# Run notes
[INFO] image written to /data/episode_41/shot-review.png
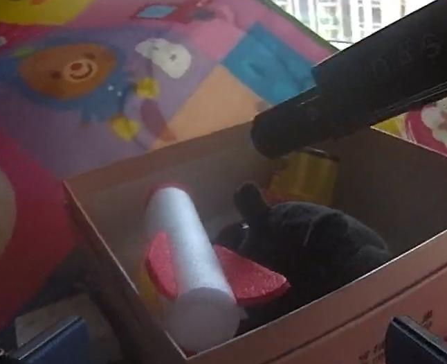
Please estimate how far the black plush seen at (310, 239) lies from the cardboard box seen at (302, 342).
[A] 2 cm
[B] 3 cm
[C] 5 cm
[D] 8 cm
[C]
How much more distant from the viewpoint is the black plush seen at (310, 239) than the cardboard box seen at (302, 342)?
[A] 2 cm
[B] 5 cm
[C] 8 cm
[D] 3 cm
[D]
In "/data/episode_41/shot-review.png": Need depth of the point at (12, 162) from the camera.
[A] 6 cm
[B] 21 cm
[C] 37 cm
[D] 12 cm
[C]
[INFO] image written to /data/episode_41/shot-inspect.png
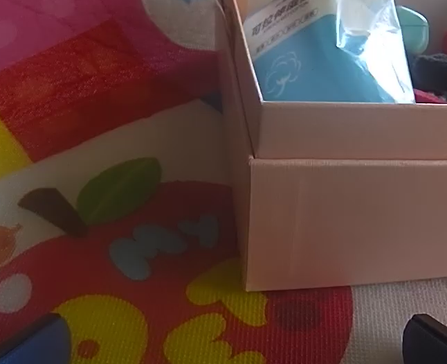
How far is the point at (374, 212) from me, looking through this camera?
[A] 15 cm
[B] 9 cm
[A]
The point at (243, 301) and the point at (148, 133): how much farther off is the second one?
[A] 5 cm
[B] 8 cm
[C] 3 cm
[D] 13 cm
[B]
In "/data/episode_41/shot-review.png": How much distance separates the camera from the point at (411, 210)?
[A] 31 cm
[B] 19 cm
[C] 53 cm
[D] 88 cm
[A]
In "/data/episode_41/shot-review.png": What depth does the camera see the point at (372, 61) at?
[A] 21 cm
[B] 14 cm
[B]
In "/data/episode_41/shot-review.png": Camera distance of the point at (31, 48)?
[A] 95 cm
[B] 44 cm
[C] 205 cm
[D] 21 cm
[B]
